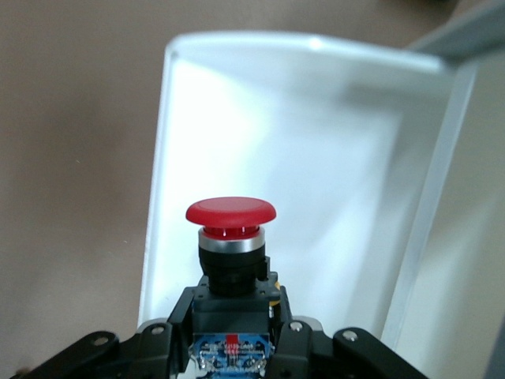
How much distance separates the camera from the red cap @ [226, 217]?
About 13 centimeters
